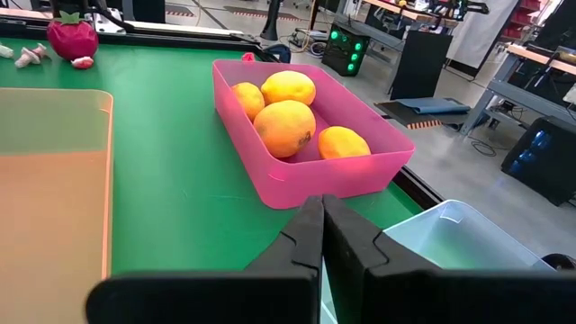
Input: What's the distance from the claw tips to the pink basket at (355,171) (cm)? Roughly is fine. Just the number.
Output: 21
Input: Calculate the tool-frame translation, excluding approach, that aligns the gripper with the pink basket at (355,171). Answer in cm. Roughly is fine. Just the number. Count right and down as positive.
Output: (6, 6)
